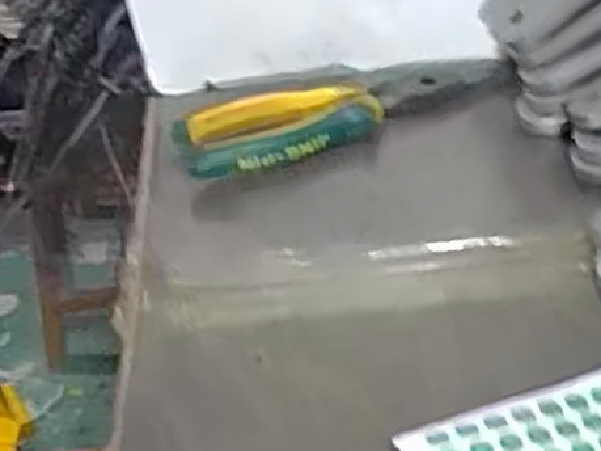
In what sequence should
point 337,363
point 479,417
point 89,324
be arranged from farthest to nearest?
1. point 89,324
2. point 337,363
3. point 479,417

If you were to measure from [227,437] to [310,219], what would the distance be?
0.142 m

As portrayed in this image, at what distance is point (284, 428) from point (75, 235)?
4.511ft

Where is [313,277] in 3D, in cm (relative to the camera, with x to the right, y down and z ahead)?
(0.7, 2.5, 47.5)

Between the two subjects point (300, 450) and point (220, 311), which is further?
point (220, 311)

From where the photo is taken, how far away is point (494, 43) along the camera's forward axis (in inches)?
23.69

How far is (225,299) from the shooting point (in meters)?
0.468

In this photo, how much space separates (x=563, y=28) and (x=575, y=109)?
0.044 meters

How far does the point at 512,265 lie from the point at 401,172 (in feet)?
0.344

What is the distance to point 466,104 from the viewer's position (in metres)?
0.562

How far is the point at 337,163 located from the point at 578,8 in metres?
0.154

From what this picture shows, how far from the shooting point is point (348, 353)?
0.439 meters

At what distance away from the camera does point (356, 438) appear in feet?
1.357

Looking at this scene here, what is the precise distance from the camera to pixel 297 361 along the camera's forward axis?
0.441 m

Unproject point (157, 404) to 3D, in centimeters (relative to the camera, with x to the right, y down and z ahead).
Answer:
(-6.1, 7.8, 43.5)

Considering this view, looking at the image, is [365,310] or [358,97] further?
[358,97]

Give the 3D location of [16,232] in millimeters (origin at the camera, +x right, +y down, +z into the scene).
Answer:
(-483, 12, 1734)

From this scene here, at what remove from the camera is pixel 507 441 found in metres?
0.386

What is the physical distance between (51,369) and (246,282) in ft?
3.740

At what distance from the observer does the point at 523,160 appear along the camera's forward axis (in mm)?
545

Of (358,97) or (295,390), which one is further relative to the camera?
(358,97)

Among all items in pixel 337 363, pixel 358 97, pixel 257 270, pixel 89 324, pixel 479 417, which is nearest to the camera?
pixel 479 417

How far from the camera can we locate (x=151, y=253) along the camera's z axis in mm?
508
